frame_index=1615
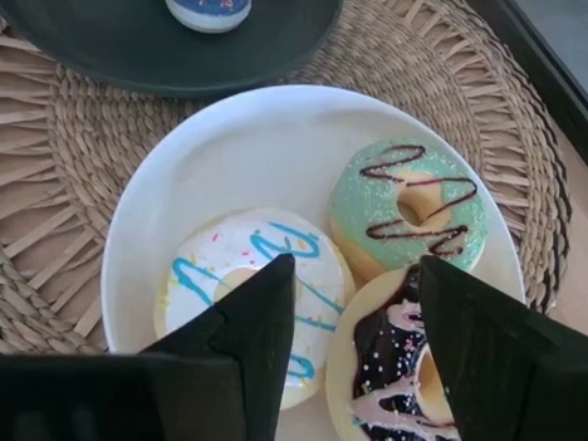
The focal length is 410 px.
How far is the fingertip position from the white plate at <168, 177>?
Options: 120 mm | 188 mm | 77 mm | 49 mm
120 mm
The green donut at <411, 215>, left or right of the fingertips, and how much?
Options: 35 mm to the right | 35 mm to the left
35 mm to the right
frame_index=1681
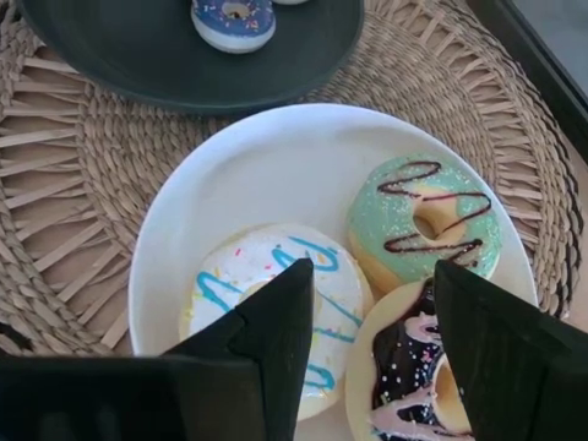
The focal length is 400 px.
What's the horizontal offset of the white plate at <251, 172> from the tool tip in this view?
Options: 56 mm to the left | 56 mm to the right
56 mm to the left
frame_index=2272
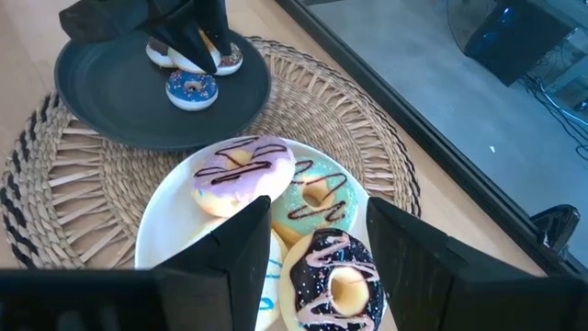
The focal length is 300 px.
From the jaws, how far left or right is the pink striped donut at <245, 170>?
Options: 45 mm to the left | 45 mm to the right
45 mm to the left
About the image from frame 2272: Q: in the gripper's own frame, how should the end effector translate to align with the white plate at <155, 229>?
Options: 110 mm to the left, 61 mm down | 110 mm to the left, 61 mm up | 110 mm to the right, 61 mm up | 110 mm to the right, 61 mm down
110 mm to the left, 61 mm down
